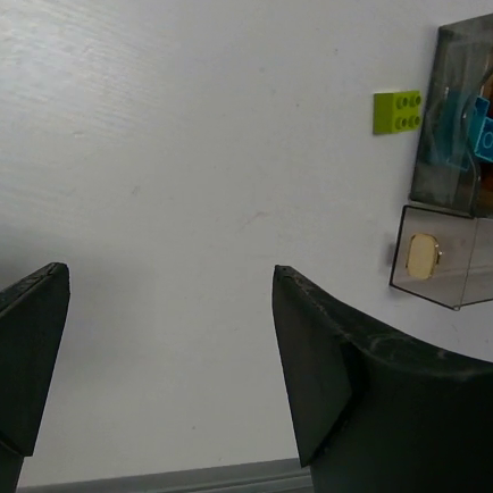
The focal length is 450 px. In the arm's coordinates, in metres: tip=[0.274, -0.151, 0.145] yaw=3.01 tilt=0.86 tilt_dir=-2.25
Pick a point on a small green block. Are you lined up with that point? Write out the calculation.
Small green block: at (395, 115)
Spot straight below the gripper: (61, 218)
Gap right in the picture ≈ 0.259 m
Gap up in the picture ≈ 0.065 m
Picture right, in the arm's axes = (cos(yaw), sin(yaw)) = (cos(3.01), sin(3.01)) = (-0.991, 0.131)
Picture up, in the arm's axes = (-sin(yaw), cos(yaw)) = (-0.131, -0.991)
Move = gap right × picture right + gap up × picture up = 0.259 × (-0.991, 0.131) + 0.065 × (-0.131, -0.991) = (-0.265, -0.030) m
New position = tip + move = (0.274, -0.151) + (-0.265, -0.030) = (0.009, -0.181) m
Length of the move = √((-0.265)² + (-0.030)²) = 0.267 m
Lined up (within 0.02 m)? 0.267 ≥ 0.02, so no
